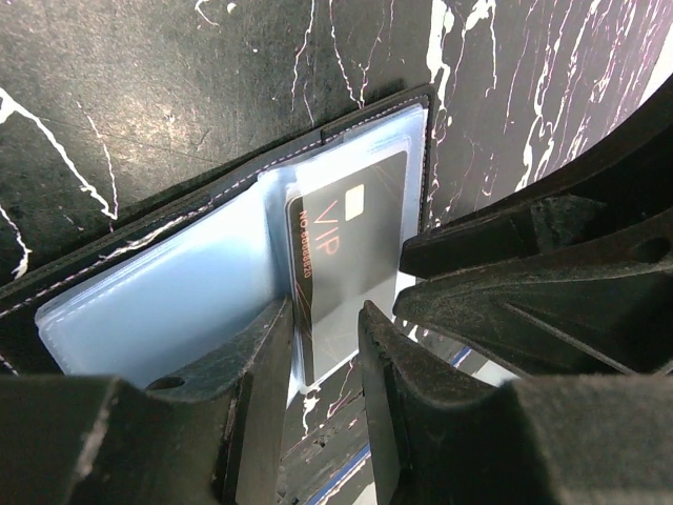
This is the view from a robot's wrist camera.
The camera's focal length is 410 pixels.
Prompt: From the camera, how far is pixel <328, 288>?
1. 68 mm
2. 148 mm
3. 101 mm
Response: 2

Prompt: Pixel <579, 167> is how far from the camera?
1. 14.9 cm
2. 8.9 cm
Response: 1

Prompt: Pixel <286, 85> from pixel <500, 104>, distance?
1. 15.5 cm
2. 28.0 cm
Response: 1

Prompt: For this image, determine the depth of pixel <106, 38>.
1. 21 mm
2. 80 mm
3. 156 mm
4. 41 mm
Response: 2

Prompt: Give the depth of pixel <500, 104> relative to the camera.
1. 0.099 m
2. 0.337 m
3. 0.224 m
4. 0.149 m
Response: 3

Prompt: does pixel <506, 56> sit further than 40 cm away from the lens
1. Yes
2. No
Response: 2

